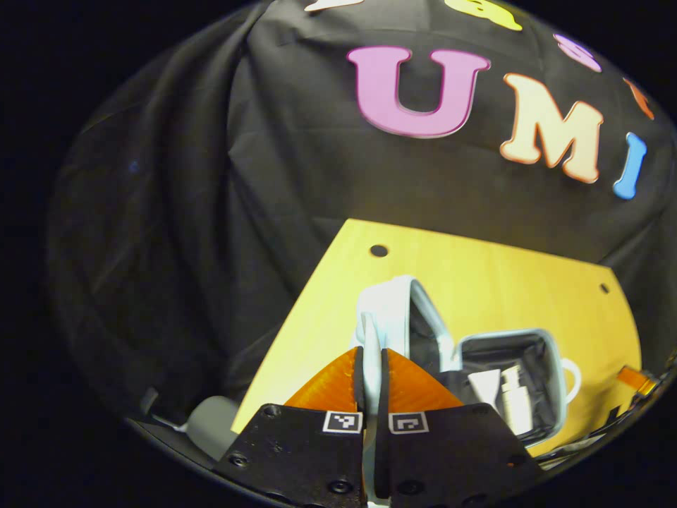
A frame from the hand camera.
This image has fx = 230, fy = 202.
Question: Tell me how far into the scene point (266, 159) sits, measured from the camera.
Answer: about 61.6 cm

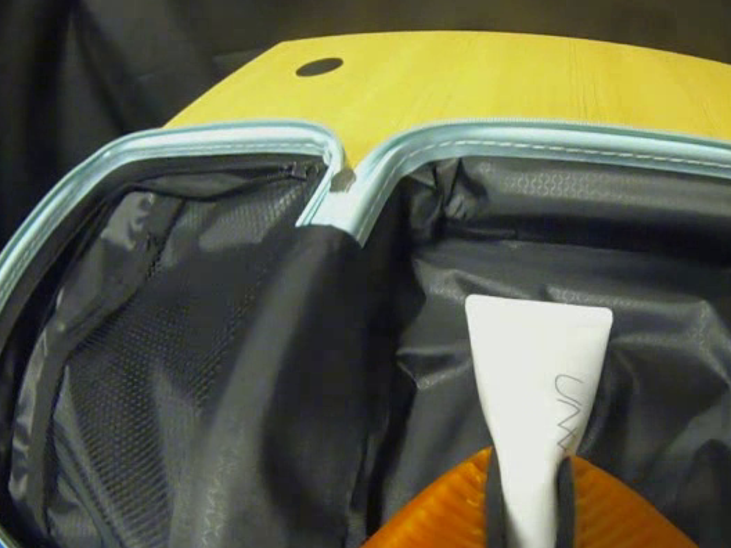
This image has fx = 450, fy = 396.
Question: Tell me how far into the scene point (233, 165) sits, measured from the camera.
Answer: about 24.5 cm

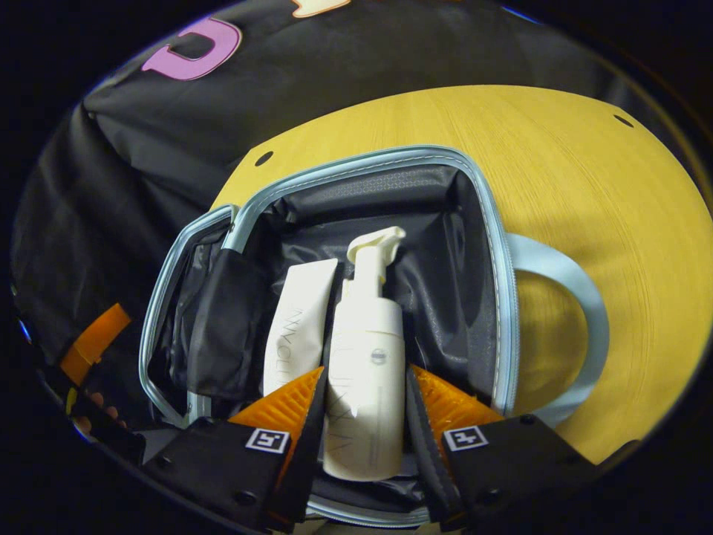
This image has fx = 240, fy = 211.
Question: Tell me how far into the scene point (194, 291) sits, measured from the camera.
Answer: about 31.9 cm

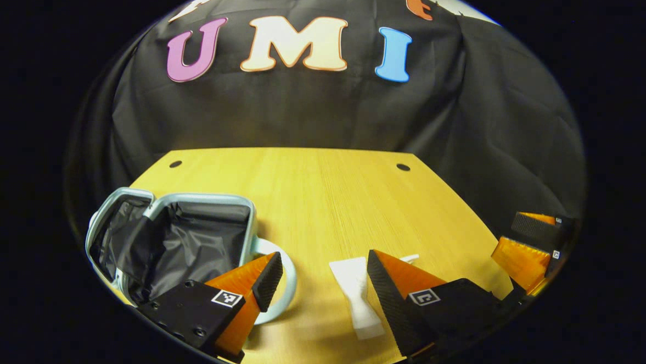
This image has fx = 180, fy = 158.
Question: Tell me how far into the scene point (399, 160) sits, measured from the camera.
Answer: about 59.9 cm

